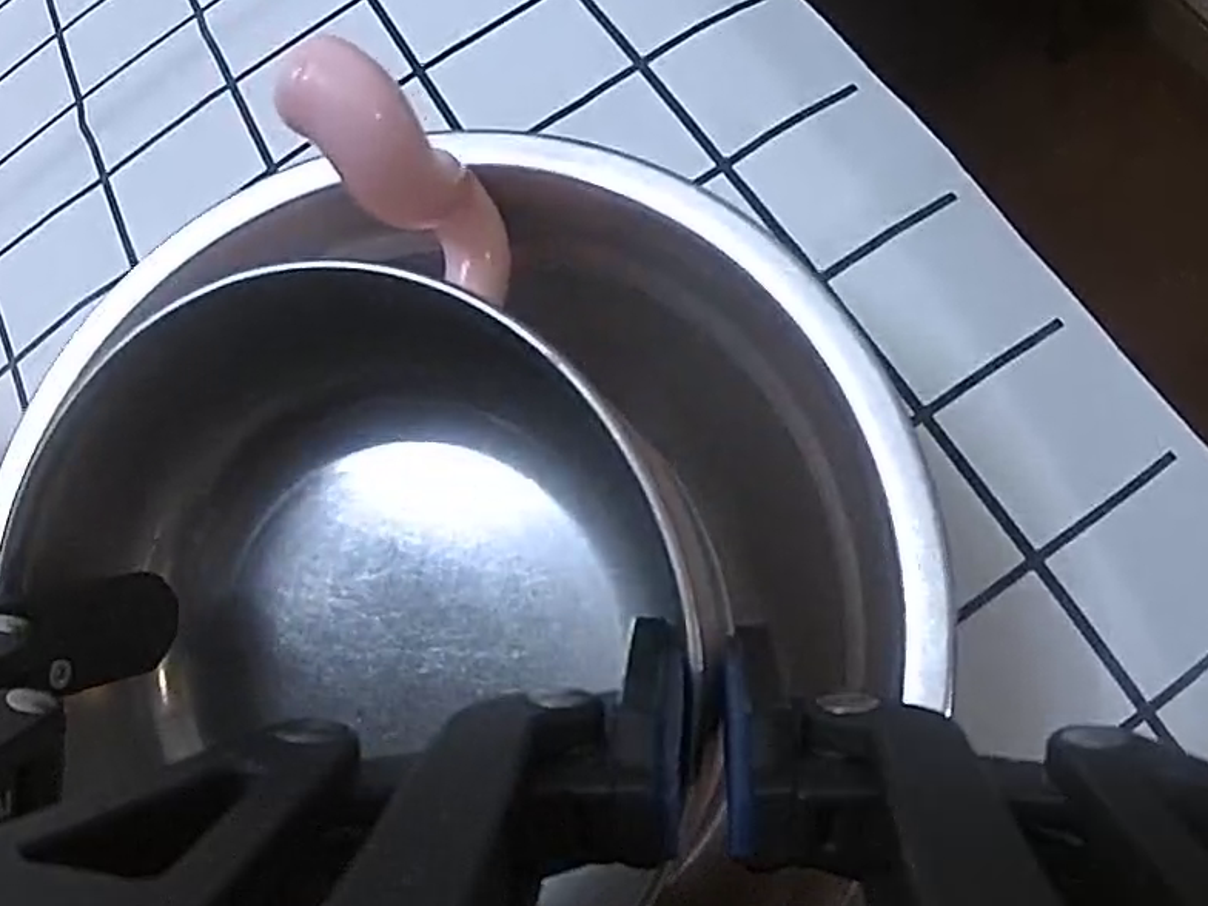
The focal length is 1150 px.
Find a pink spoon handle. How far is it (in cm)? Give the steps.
Location: (339, 99)
Edges: (363, 209), (435, 146)
Apparent size = √((435 − 363)² + (209 − 146)²) = 96 px
True size ≈ 1.5 cm
Depth = focal length × true size ÷ apparent size = 1150 × 1.5 ÷ 96 = 18.0 cm
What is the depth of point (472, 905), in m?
0.07
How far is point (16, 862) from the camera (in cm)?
6.0
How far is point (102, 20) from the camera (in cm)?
33.4
